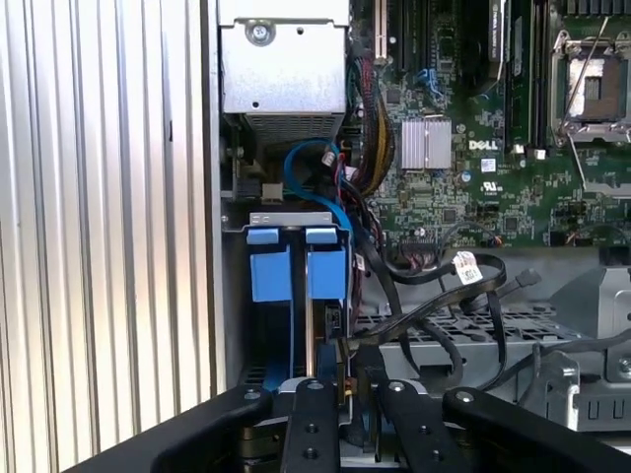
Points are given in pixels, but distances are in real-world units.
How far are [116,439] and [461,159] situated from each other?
41.7 cm

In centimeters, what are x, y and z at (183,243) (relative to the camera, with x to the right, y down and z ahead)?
(-12.3, 0.2, 36.1)

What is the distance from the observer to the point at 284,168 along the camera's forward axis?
10.94 inches

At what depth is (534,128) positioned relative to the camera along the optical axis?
0.33m

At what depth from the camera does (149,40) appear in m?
0.35

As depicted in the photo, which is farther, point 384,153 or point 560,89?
point 560,89

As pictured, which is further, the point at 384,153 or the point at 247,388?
the point at 384,153

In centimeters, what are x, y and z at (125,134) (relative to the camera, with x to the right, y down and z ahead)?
(-17.4, -9.7, 35.3)

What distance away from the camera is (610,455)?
7.9 centimetres

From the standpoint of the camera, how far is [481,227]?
13.85 inches

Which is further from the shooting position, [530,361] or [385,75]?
[385,75]

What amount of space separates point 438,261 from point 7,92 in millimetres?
415

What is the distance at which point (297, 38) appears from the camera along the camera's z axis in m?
0.20

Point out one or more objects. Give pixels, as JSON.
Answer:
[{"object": "black wire connector", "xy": [335, 326]}]

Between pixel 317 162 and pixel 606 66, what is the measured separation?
0.925ft

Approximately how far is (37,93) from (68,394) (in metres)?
0.28

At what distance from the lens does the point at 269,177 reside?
27.8 cm

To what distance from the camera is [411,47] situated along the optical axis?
13.17 inches
